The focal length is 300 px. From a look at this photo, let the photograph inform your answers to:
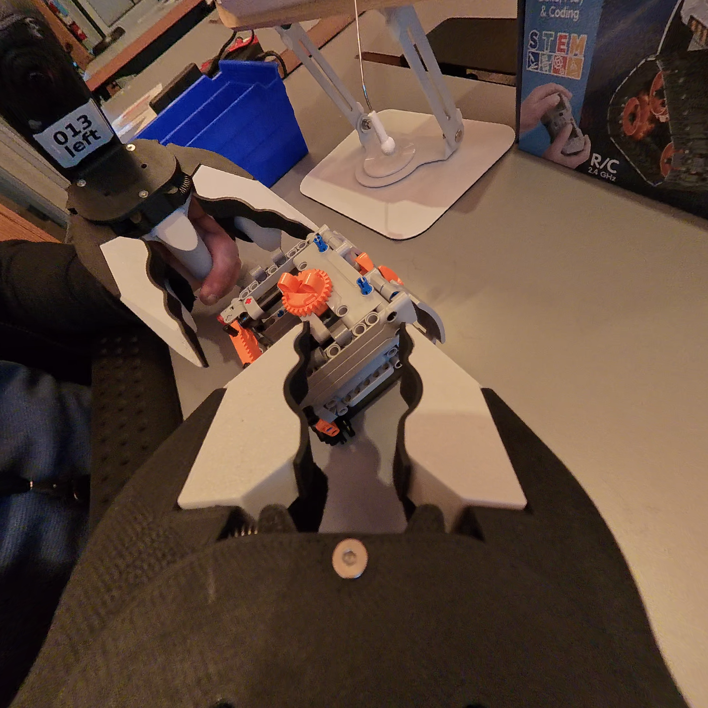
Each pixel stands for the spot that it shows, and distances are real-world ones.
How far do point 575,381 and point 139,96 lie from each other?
1523 millimetres

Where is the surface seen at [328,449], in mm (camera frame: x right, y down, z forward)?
(-19, 73, 226)

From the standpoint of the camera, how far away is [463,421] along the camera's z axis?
0.081m

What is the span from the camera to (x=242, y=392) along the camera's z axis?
0.090 metres

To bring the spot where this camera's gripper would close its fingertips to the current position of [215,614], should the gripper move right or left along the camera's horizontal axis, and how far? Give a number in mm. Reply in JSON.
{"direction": "left", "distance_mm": 21}

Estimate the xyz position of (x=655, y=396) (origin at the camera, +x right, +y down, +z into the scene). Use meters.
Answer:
(0.168, 0.024, 0.166)

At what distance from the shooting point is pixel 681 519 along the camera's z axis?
14.1 cm

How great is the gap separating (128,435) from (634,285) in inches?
16.88

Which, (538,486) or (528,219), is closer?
(538,486)

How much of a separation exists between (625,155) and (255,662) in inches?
12.67

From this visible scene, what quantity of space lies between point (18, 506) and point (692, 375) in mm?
485

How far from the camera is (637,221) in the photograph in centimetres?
21.3

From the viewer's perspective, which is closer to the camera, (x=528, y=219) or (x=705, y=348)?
(x=705, y=348)

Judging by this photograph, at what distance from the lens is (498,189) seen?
275mm

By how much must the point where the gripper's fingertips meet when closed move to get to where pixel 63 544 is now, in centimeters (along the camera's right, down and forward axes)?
(-25.2, 18.0, 10.5)

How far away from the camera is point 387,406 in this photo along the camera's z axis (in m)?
0.222

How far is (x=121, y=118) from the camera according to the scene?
974mm

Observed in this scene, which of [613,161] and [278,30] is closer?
[613,161]

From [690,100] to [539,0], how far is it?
117 mm

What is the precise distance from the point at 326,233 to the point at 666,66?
0.208 meters

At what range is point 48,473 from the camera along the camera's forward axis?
27.4cm

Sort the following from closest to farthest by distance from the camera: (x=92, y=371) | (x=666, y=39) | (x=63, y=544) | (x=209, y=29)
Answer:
(x=666, y=39), (x=63, y=544), (x=92, y=371), (x=209, y=29)

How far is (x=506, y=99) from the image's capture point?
0.328 m

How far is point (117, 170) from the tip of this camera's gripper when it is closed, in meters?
0.197

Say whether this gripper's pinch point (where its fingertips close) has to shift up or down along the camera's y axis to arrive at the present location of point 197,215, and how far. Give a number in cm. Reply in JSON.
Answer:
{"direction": "up", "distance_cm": 9.5}

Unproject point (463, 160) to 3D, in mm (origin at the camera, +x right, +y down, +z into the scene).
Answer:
(112, -198, 304)

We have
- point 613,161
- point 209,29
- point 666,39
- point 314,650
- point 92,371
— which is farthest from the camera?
point 209,29
